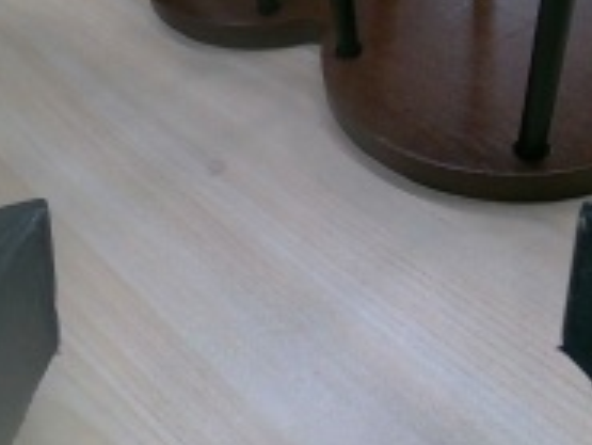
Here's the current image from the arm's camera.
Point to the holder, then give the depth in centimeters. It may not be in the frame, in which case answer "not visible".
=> 513,52, 20 cm
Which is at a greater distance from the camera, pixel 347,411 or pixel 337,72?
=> pixel 337,72
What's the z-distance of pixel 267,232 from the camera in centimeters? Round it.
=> roughly 19 cm
